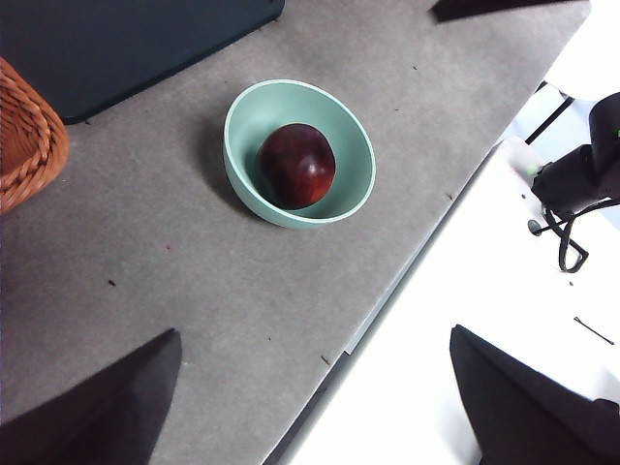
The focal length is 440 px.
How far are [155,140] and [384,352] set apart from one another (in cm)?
24.4

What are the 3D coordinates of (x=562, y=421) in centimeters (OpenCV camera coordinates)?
(4.2, 3.2, 7.5)

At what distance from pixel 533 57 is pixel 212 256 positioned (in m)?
0.547

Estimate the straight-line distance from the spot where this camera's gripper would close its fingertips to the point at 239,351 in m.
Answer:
0.200

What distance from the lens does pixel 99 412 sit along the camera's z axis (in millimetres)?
84

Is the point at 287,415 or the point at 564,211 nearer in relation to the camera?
the point at 287,415

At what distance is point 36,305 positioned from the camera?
26.8cm

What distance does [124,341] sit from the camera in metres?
0.280

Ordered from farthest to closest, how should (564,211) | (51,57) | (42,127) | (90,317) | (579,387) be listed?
(564,211) > (579,387) > (51,57) > (90,317) > (42,127)

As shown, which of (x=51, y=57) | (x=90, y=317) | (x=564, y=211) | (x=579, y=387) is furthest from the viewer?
(x=564, y=211)

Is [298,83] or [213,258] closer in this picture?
[213,258]

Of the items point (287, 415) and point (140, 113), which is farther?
point (140, 113)

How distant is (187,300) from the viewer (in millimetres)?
305

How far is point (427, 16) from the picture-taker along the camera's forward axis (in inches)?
21.59

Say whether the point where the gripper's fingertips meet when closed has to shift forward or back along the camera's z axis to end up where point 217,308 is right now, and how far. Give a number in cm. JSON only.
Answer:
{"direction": "forward", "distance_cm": 18.9}

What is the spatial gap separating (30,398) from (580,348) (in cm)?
47.2

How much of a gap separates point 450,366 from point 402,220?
13.5 cm

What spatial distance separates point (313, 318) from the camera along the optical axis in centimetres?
33.9

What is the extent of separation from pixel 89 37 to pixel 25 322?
0.221 metres

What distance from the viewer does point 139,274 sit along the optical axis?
0.980ft

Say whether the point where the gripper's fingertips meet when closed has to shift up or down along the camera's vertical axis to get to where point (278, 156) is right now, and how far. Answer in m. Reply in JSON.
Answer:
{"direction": "up", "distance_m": 0.086}

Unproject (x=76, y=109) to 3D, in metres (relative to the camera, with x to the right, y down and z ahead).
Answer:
(-0.173, -0.089, 0.318)

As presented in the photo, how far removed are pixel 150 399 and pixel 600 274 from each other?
0.536m

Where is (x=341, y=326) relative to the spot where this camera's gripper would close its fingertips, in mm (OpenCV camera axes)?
(18, 44, 223)

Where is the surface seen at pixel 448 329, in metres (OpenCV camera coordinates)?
(0.115, 0.085, 0.387)

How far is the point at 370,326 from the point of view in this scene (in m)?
0.361

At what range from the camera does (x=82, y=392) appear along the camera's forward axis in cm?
8.7
